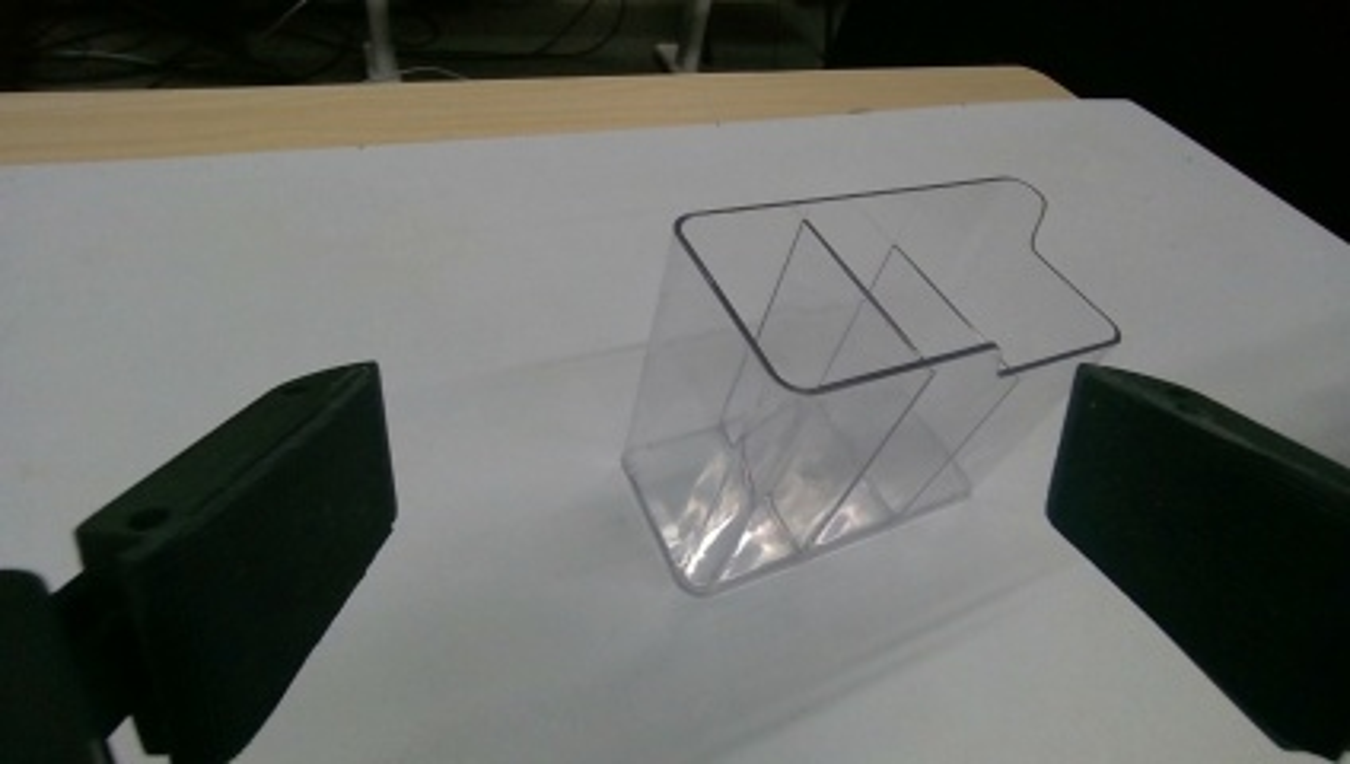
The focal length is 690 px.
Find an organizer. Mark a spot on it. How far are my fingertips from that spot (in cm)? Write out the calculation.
Where the fingertips would meet: at (733, 428), depth ≈ 11.4 cm
Organizer: at (873, 329), depth ≈ 17.9 cm
Ahead = object depth - fingertip depth = 17.9 - 11.4 = 6.5 cm
Right of the fingertips ≈ 4.2 cm
Down from the fingertips ≈ -2.1 cm
Straight-line distance = √(ahead² + right² + down²) = √(6.5² + 4.2² + (-2.1)²) = 8.0 cm
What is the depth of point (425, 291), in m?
0.280
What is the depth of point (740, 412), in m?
0.160
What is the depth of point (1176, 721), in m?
0.220
